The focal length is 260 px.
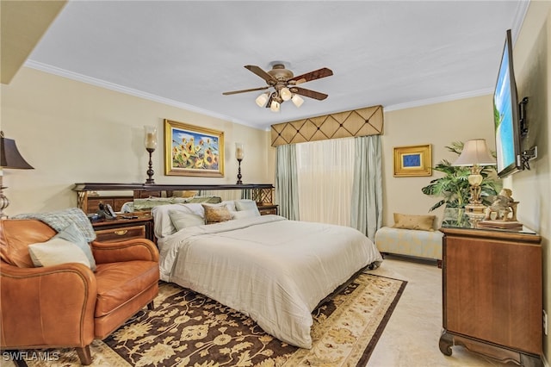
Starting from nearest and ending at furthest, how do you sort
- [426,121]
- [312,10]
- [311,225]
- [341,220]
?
[312,10] → [311,225] → [426,121] → [341,220]

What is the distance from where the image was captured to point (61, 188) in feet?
9.71

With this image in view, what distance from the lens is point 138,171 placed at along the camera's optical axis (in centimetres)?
367

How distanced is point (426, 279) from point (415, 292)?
51cm

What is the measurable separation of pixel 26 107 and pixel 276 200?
419 cm

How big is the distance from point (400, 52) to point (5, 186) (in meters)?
4.24

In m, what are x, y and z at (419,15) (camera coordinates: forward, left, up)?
(2.07, -1.16, 1.36)

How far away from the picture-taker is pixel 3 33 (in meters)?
1.87

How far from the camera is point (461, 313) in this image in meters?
1.71

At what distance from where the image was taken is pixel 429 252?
12.1 ft

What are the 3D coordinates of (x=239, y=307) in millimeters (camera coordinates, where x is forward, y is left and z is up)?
(2174, 303, -1046)

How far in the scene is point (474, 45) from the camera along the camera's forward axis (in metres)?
2.53

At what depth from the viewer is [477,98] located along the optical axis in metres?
3.76

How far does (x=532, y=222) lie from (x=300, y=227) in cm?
216

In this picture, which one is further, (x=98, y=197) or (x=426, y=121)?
(x=426, y=121)

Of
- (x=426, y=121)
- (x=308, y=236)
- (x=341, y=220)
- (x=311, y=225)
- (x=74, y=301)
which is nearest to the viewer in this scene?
(x=74, y=301)

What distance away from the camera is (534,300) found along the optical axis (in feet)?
4.96

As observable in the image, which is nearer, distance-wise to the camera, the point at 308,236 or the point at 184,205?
the point at 308,236

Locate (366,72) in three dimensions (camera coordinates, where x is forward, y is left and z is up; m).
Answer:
(3.11, -1.10, 1.34)

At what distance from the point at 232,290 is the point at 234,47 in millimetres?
2270

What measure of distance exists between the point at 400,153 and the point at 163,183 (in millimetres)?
3910

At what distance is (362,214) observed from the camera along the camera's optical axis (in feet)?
15.2

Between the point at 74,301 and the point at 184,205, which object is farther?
the point at 184,205
